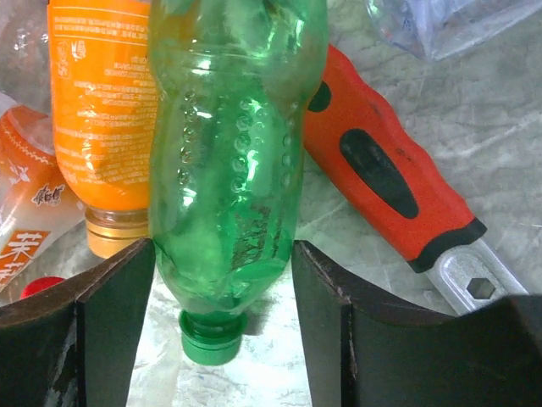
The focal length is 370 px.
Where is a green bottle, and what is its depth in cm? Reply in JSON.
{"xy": [232, 161], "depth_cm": 11.9}
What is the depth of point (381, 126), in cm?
13.9
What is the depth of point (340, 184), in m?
0.151
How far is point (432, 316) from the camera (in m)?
0.070
